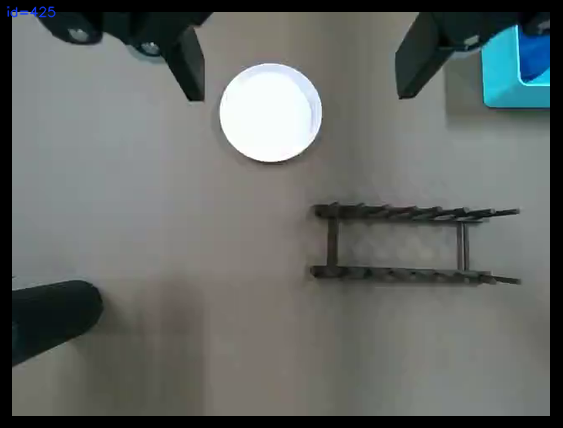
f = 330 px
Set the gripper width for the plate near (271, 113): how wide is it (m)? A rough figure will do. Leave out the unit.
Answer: 0.19
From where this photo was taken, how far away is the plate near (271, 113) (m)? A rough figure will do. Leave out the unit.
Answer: 0.60
